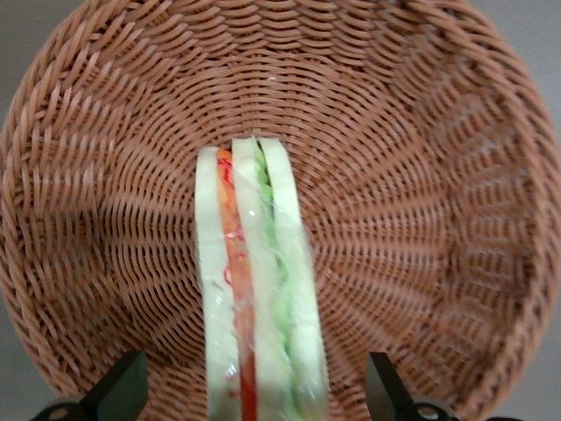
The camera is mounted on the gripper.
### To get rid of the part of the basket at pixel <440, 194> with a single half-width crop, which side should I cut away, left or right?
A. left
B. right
B

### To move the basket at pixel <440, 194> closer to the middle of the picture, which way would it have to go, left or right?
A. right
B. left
B

